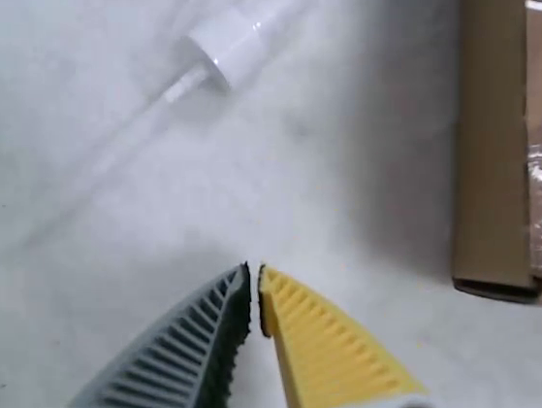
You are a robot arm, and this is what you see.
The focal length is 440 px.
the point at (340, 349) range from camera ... 0.093 m
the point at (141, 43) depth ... 0.161 m
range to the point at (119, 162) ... 0.156 m
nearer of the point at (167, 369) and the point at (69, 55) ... the point at (167, 369)
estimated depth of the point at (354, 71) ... 0.153 m
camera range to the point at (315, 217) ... 0.148 m
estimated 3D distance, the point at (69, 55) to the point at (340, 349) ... 0.142 m
